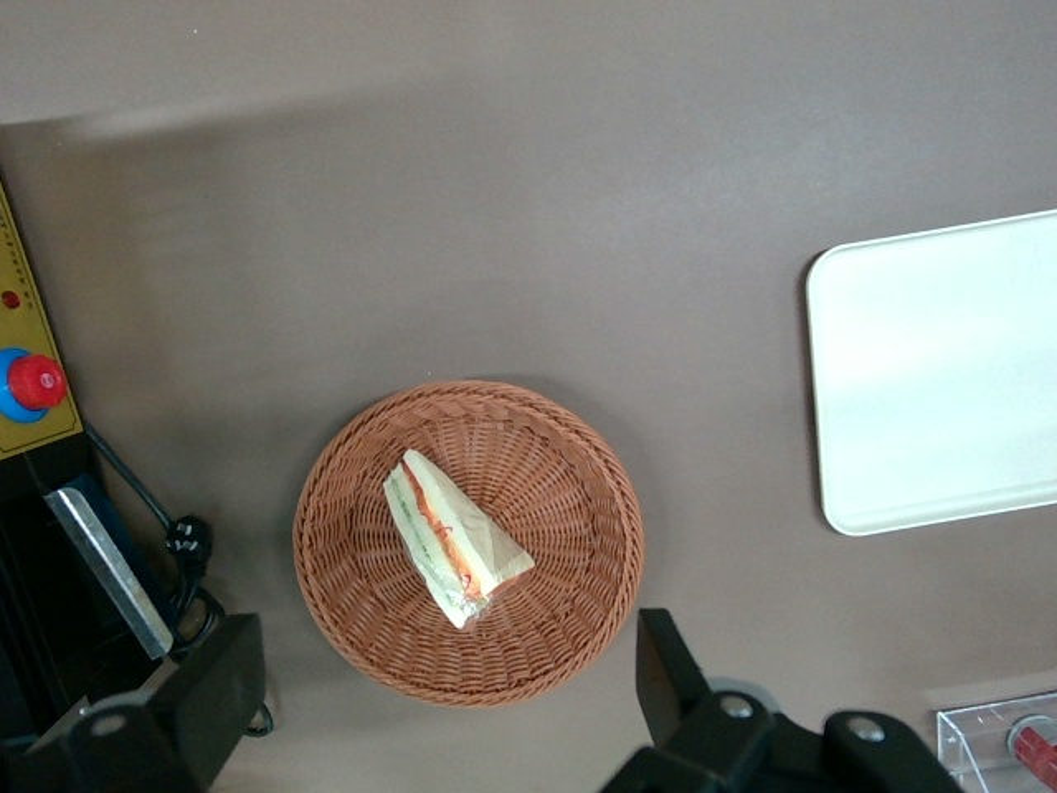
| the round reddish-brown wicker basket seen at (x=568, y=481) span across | 29 centimetres |
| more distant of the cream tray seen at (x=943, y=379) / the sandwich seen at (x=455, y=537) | The cream tray |
